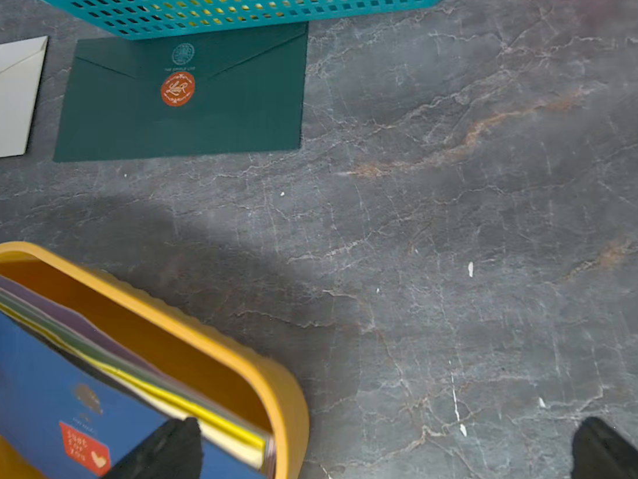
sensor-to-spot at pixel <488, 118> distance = 25 centimetres
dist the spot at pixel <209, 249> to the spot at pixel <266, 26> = 18 centimetres
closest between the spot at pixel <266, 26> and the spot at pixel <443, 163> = The spot at pixel <443, 163>
